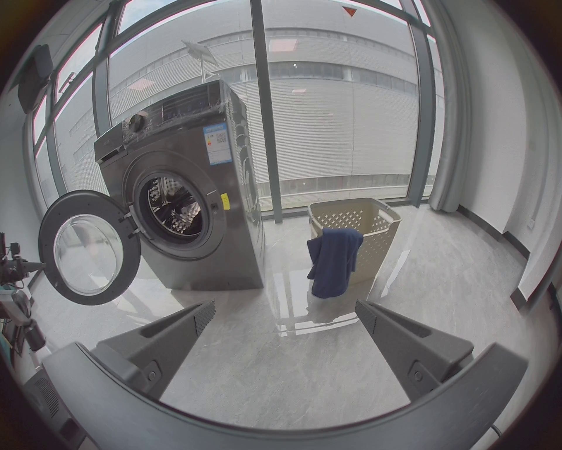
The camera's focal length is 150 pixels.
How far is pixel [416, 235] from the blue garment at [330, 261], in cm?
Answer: It's about 96.3 centimeters.
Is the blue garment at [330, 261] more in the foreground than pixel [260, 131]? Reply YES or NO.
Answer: YES
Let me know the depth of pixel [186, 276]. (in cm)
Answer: 64.7 centimeters from the camera.
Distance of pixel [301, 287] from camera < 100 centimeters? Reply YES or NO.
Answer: YES
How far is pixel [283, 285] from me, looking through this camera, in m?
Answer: About 0.736 meters from the camera.
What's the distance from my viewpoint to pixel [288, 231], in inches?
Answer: That's 44.8 inches.
